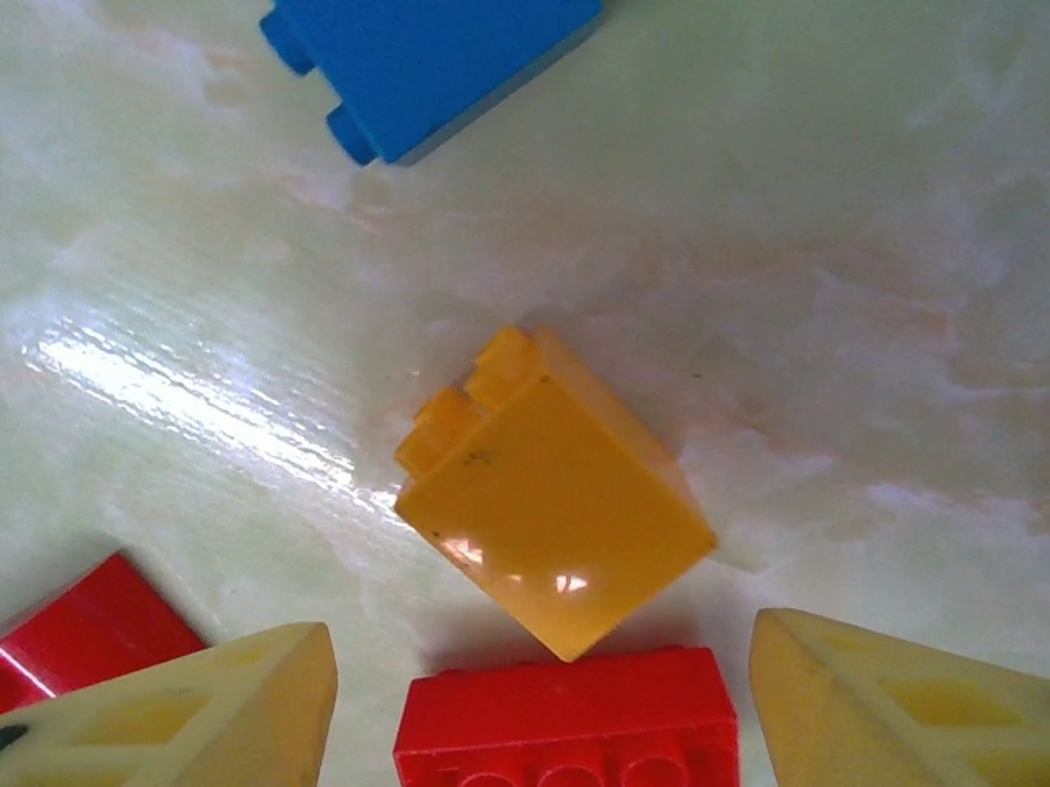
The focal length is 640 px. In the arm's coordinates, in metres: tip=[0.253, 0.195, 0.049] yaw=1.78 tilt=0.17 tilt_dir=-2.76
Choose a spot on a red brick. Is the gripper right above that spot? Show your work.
Red brick: pixel (566, 722)
Going straight down, the gripper lands at: (542, 617)
Error right in the image ~ 0.004 m
Error up in the image ~ -0.031 m
Image right, in the arm's axes = (cos(yaw), sin(yaw)) = (cos(1.78), sin(1.78)) = (-0.208, 0.978)
Image up, in the arm's axes = (-sin(yaw), cos(yaw)) = (-0.978, -0.208)
Move = error right * image right + error up * image up = 0.004 * (-0.208, 0.978) + (-0.031) * (-0.978, -0.208) = (0.029, 0.010) m
New position = tip + move = (0.253, 0.195) + (0.029, 0.010) = (0.282, 0.205) m
Distance to move = sqrt(0.029**2 + 0.010**2) = 0.031 m
Lined up (within 0.02 m)? 0.031 >= 0.02, so no
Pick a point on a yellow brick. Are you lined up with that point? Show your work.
Yellow brick: pixel (558, 500)
Going straight down, the gripper lands at: (542, 617)
Error right in the image ~ 0.003 m
Error up in the image ~ 0.020 m
Image right, in the arm's axes = (cos(yaw), sin(yaw)) = (cos(1.78), sin(1.78)) = (-0.208, 0.978)
Image up, in the arm's axes = (-sin(yaw), cos(yaw)) = (-0.978, -0.208)
Move = error right * image right + error up * image up = 0.003 * (-0.208, 0.978) + 0.020 * (-0.978, -0.208) = (-0.020, -0.001) m
New position = tip + move = (0.253, 0.195) + (-0.020, -0.001) = (0.233, 0.194) m
Distance to move = sqrt((-0.020)**2 + (-0.001)**2) = 0.02002 m
Lined up (within 0.02 m)? 0.02002 >= 0.02, so no
